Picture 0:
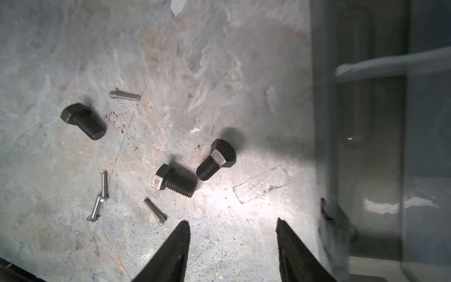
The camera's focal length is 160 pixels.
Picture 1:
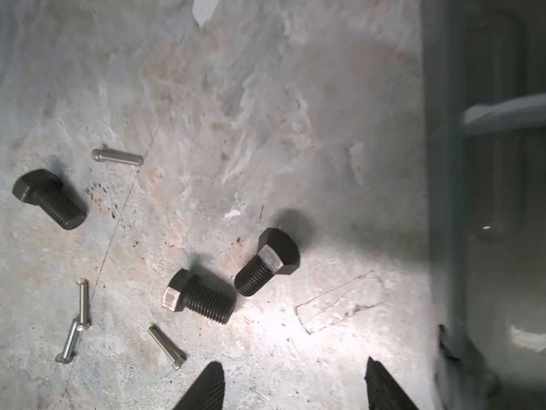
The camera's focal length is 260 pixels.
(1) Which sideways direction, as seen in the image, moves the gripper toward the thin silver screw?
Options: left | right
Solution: left
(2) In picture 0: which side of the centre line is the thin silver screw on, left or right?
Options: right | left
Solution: left
